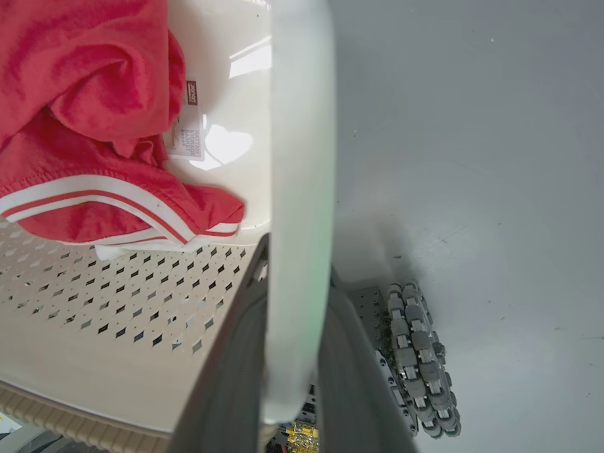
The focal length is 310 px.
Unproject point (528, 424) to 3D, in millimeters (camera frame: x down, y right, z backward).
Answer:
(346, 394, -556)

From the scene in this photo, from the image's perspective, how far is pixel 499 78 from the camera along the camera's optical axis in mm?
390

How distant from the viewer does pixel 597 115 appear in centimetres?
38.6

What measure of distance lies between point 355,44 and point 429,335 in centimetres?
37.0

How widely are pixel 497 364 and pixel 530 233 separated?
23.3 centimetres

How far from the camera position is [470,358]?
533 mm

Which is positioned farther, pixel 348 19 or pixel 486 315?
pixel 486 315

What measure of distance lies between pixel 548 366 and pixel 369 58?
21.54 inches

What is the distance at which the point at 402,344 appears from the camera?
0.363 meters

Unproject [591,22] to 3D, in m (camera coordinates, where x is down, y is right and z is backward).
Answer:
(-0.233, 0.330, -0.354)

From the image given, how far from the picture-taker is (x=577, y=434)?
1.788 ft

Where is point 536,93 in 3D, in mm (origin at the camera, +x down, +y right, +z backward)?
(-162, 285, -388)

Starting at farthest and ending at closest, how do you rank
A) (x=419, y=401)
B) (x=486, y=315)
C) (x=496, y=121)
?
(x=486, y=315) > (x=496, y=121) > (x=419, y=401)

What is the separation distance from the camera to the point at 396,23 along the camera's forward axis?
0.395 metres

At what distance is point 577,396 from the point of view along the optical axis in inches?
20.45

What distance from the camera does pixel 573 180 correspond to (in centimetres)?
41.4

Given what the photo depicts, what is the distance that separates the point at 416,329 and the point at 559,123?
311 mm

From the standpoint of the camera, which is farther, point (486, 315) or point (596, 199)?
point (486, 315)

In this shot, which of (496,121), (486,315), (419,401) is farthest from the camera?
(486,315)

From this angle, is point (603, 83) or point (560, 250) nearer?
point (603, 83)

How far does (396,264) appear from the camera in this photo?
19.61 inches

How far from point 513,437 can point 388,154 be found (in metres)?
0.566

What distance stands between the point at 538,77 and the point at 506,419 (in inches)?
21.90
